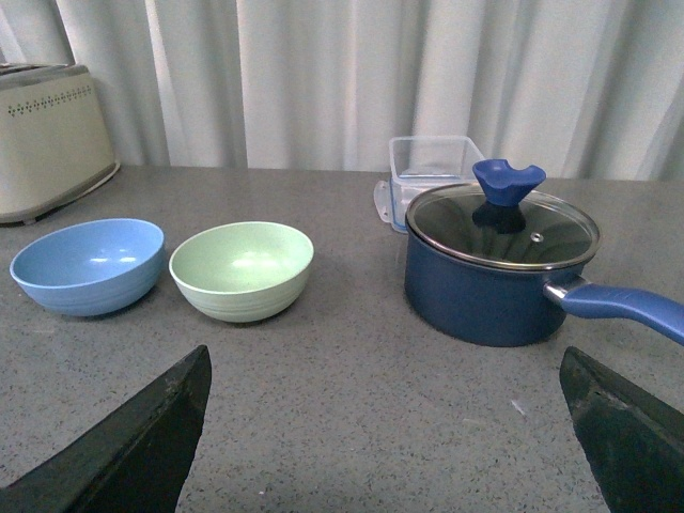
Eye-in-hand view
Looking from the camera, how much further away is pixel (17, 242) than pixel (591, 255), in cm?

20.6

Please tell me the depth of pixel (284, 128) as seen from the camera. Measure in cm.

75.2

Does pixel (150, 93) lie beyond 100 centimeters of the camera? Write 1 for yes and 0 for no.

0

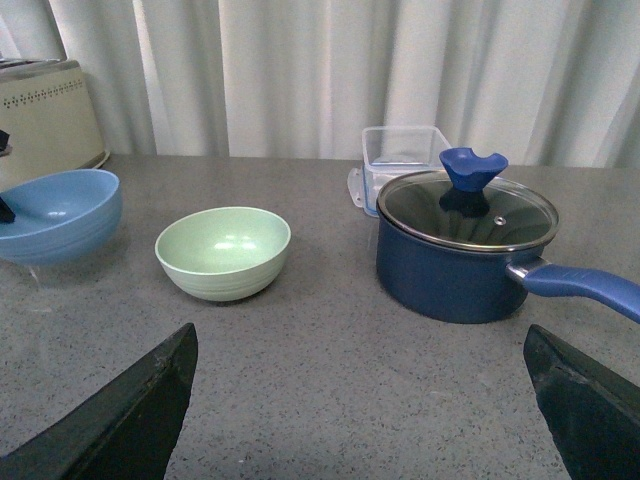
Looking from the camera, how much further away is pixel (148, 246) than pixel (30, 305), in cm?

9.9

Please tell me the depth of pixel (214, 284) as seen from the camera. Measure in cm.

35.9

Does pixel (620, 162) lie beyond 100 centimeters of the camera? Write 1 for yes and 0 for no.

0

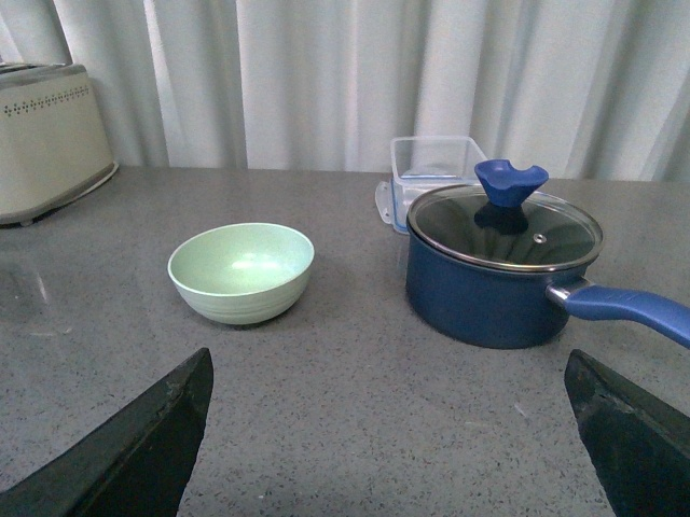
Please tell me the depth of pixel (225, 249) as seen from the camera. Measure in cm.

45.5

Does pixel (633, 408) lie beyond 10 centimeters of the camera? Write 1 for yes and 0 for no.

0

